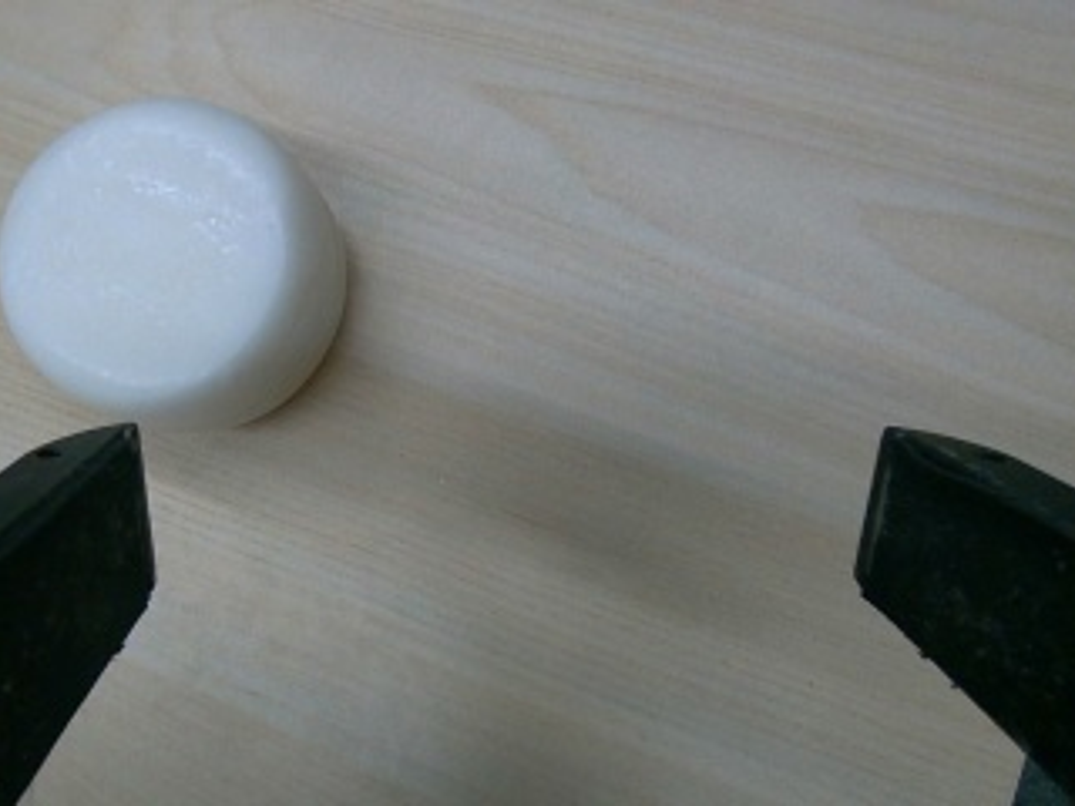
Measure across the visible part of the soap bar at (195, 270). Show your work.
Physical size ≈ 7.0 cm
Endpoints: (6, 208), (341, 319)
Size in pixels = √((341 - 6)² + (319 - 208)²) = 353 px
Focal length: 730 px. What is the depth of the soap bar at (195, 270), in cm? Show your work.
Distance from the camera = focal length · physical size / size in pixels = 730 · 7.0 / 353 = 14.5 cm
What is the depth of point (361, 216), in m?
0.173
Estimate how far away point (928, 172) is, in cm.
15.6
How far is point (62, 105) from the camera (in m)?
0.187
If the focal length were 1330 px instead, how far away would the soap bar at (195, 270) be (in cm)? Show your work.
Distance from the camera = focal length · physical size / size in pixels = 1330 · 7.0 / 353 = 26.4 cm
